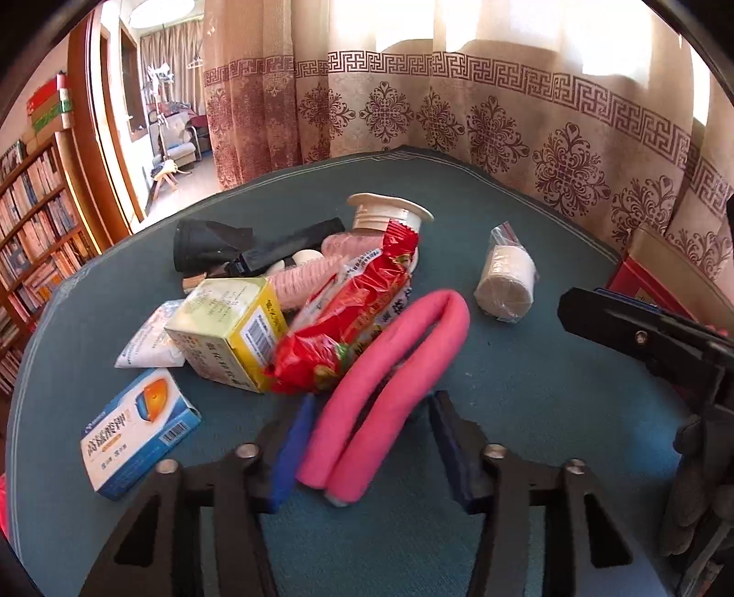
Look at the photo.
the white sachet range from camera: 13.5 centimeters
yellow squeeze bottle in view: no
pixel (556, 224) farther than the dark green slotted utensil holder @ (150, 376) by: can't see any dark green slotted utensil holder
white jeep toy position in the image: no white jeep toy visible
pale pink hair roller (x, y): (303, 280)
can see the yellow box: yes
